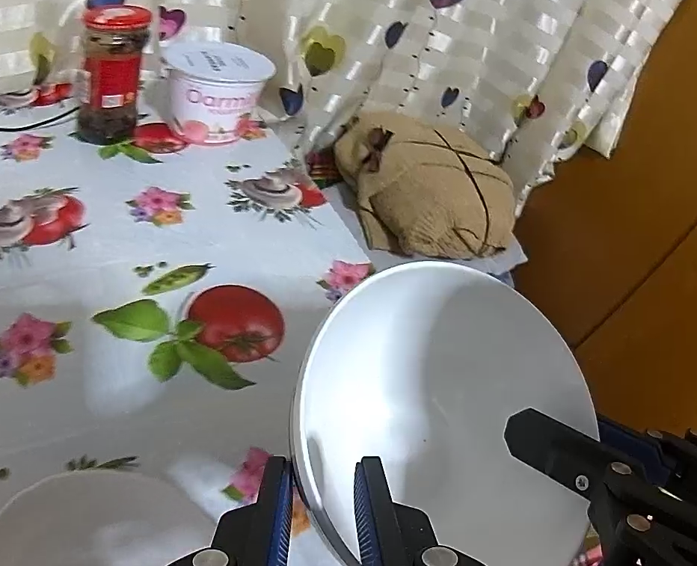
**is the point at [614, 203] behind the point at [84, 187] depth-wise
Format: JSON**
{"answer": true}

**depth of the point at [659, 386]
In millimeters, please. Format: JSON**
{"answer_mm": 752}

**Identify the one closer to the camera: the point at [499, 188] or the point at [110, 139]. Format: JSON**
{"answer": "point at [110, 139]"}

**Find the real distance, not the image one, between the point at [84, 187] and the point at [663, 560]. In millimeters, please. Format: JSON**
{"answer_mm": 434}

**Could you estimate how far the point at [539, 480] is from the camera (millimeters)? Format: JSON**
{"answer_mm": 148}

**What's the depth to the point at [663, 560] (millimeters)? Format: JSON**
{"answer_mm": 69}

